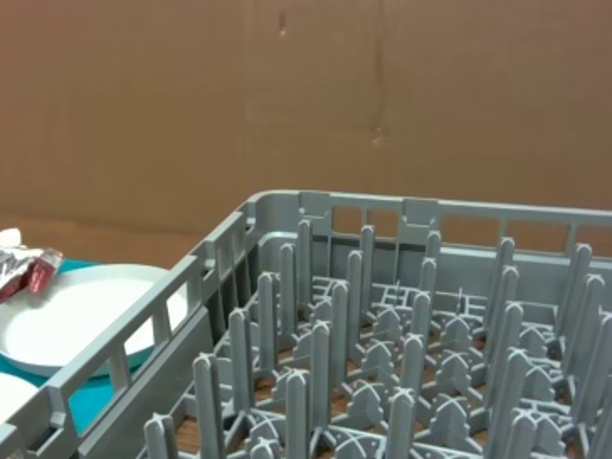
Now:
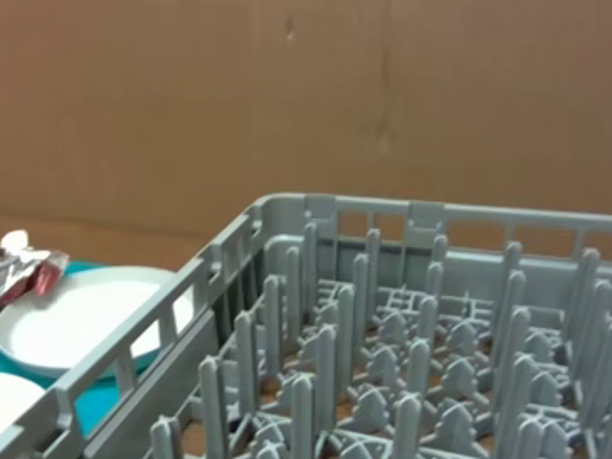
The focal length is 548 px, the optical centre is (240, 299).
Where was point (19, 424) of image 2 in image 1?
[11, 423]
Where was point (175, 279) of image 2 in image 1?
[169, 277]
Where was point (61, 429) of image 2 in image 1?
[54, 427]
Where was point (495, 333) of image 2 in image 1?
[488, 329]
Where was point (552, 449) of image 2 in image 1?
[545, 444]
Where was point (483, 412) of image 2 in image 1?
[477, 407]
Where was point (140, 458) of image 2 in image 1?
[134, 455]
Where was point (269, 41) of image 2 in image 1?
[263, 37]
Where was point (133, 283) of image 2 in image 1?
[127, 280]
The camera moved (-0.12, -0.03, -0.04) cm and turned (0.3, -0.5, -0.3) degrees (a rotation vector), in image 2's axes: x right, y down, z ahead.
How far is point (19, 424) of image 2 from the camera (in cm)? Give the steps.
Same point in image 1: (11, 423)
Lens distortion: small
Without the rotation = (11, 423) rotated by (-0.3, 0.5, 0.3) degrees = (16, 424)
Disparity in x = 16 - 19 = -3 px, too small to triangulate
Estimated depth ≈ 24.9 cm
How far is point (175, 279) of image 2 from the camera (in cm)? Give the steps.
Same point in image 1: (169, 277)
Lens distortion: small
Without the rotation = (169, 277) rotated by (-0.3, 0.5, 0.3) degrees = (174, 280)
Disparity in x = 174 - 175 = -1 px, too small to triangulate
Estimated depth ≈ 36.7 cm
